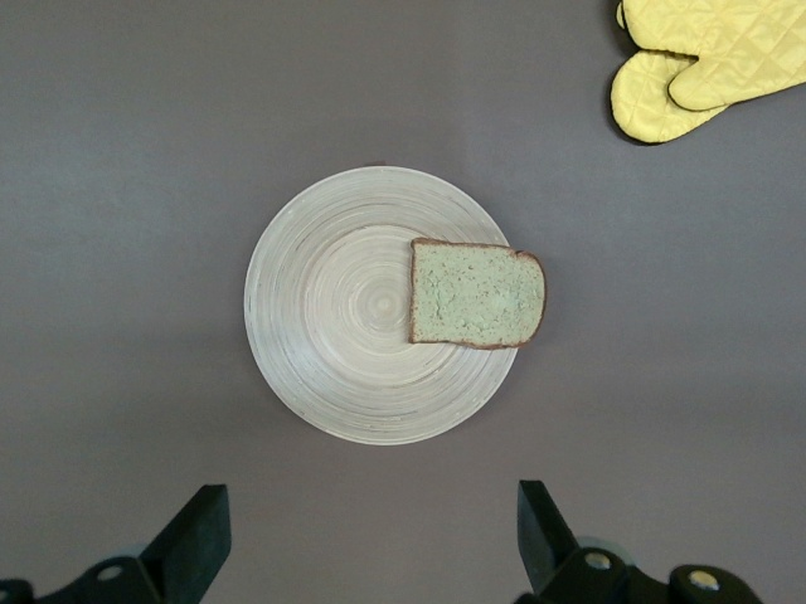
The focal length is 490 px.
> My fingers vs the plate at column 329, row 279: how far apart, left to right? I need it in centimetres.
7.7 cm left
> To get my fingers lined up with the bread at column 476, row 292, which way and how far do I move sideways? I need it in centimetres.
8.3 cm right
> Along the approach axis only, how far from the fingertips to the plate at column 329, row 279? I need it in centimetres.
39.0 cm
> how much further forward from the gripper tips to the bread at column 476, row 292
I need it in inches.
13.9 in
